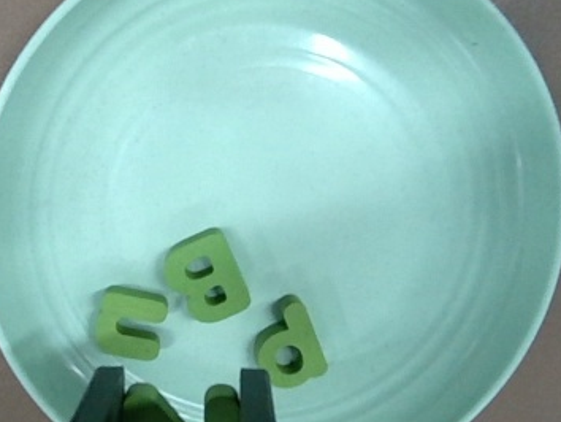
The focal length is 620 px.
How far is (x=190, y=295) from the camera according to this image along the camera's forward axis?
0.712 feet

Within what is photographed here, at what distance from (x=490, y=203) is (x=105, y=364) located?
151 millimetres

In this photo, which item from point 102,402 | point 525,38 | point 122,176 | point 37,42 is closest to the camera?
point 102,402

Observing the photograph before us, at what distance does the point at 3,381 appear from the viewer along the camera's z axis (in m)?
0.223

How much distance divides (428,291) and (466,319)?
0.66 inches

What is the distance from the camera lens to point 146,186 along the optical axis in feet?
0.701

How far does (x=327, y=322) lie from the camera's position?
0.777 ft

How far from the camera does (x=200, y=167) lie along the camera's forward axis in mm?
216

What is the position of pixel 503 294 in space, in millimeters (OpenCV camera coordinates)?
(79, 30, 230)

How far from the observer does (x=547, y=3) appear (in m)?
0.230

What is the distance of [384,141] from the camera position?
0.226 meters

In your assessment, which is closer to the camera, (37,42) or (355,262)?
(37,42)

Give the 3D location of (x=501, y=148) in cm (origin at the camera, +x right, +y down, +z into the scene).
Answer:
(7.6, -2.2, 22.0)

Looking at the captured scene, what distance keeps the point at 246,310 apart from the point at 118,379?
0.272 ft

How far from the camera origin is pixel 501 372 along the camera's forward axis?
8.92 inches

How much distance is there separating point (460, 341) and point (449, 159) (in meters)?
0.068

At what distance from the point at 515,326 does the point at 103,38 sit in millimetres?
173

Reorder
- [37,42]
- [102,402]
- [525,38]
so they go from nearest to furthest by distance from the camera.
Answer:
[102,402], [37,42], [525,38]

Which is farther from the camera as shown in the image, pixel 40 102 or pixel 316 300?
pixel 316 300

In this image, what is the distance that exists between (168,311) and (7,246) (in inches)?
2.45

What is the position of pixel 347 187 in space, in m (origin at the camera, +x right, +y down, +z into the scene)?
(0.024, -0.009, 0.227)

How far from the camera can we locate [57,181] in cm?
20.3

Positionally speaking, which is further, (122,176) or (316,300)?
(316,300)
